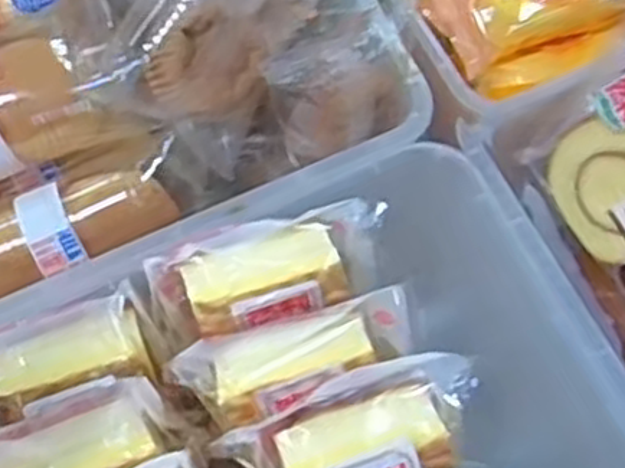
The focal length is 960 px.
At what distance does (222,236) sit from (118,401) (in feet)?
0.28

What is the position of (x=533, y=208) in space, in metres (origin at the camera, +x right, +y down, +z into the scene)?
(0.111, -0.013, 0.476)

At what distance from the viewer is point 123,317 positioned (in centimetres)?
44.5

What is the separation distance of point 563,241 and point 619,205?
43 mm

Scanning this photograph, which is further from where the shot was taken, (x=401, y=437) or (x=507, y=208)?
(x=507, y=208)

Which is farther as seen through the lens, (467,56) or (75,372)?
(467,56)

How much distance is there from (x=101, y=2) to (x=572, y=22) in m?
0.24

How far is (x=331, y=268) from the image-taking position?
17.21 inches

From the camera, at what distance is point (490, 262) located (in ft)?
1.53

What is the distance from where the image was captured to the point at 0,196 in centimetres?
49.1

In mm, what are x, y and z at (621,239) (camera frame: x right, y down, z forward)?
(144, 3, 438)

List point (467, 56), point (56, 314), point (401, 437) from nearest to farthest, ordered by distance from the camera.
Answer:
point (401, 437)
point (56, 314)
point (467, 56)

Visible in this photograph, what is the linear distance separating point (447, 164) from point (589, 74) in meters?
0.08

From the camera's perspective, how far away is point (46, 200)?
465 mm

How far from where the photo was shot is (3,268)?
0.46 metres

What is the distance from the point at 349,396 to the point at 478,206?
0.376ft

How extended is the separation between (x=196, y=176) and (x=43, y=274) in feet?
0.29

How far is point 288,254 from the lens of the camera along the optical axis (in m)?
0.45

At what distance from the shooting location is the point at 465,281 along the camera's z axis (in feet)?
1.62

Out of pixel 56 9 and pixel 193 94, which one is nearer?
pixel 193 94

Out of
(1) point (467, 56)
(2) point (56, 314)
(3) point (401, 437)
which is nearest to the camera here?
(3) point (401, 437)

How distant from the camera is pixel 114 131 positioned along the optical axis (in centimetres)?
48.1

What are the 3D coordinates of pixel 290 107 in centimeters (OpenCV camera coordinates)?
(-1.0, -6.0, 45.9)
